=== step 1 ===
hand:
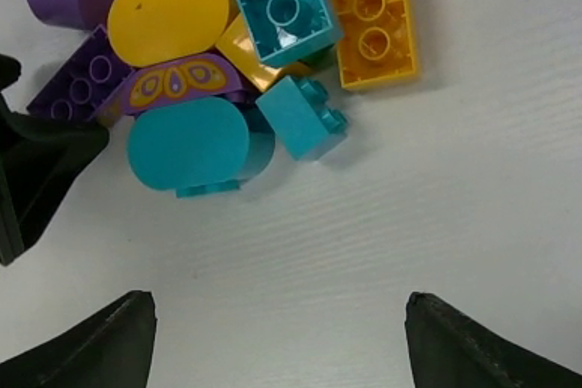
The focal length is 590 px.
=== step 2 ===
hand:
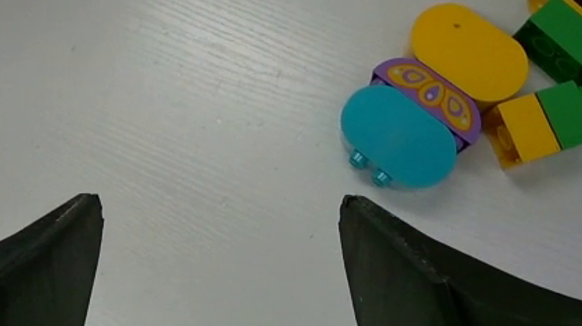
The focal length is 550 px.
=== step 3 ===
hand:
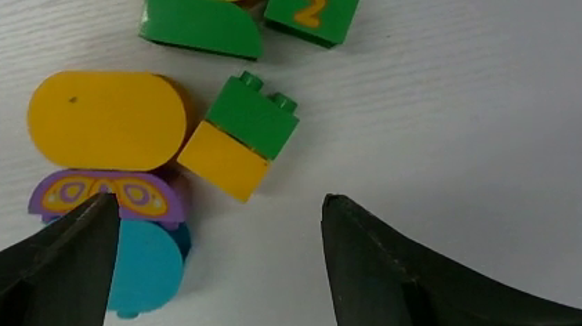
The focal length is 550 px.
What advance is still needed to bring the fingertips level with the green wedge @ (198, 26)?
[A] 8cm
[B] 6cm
A
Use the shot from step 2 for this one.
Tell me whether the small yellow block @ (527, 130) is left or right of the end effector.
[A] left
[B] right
B
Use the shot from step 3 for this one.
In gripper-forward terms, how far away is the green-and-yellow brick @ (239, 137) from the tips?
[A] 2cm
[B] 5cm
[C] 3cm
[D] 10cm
B
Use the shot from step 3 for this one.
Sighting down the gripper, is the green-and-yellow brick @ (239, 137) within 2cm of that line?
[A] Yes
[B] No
B
